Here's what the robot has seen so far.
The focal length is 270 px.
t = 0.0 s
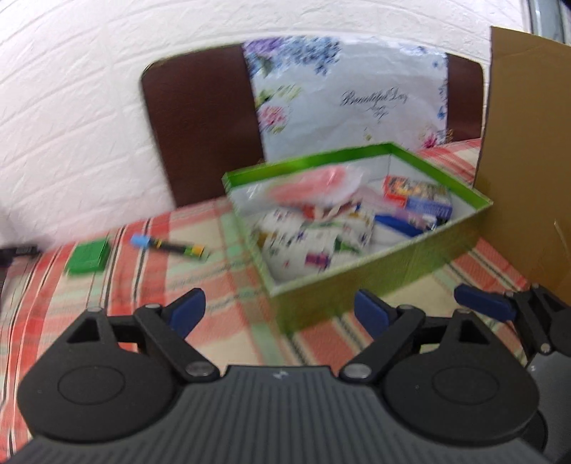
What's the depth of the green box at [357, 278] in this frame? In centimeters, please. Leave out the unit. 20.7
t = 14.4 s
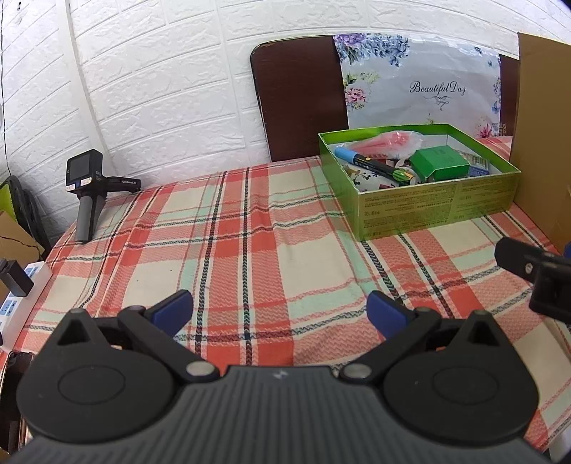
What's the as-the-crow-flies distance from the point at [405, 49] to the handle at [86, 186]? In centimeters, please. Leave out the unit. 70.2
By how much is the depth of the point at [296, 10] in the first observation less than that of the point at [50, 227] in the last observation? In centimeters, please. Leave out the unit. 26.2
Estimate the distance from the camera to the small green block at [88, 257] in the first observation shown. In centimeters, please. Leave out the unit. 31.4
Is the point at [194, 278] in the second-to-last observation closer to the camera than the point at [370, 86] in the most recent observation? yep
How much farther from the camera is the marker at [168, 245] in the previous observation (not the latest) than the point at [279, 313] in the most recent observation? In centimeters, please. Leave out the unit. 8.0
